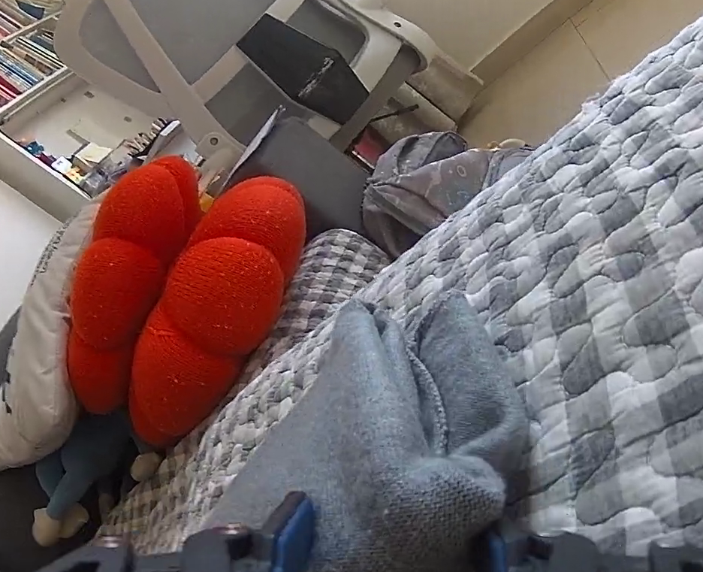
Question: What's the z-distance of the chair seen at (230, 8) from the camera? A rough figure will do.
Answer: 0.97 m.

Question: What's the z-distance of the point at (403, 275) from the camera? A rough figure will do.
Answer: 0.35 m.

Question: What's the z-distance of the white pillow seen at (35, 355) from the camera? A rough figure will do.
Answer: 0.65 m.

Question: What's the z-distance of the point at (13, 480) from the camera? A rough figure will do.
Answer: 0.79 m.

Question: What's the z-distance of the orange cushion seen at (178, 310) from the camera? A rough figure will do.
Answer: 0.58 m.

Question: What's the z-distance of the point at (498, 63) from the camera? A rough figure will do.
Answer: 2.02 m.

